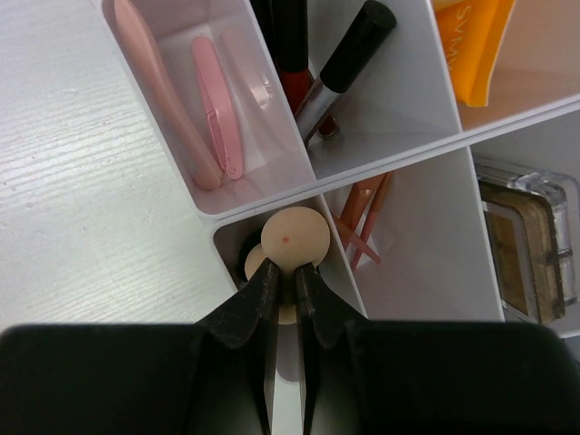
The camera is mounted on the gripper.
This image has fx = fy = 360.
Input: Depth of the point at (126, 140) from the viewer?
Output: About 19.9 cm.
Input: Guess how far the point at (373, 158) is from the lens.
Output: About 13.6 cm.
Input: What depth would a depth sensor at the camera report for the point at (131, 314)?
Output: Maybe 22.0 cm.
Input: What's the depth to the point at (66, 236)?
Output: It's roughly 20.1 cm from the lens.
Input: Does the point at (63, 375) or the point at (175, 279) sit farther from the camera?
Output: the point at (175, 279)
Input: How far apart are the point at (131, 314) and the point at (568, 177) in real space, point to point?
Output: Looks like 22.9 cm.
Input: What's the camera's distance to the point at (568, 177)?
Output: 12.1 cm, roughly.
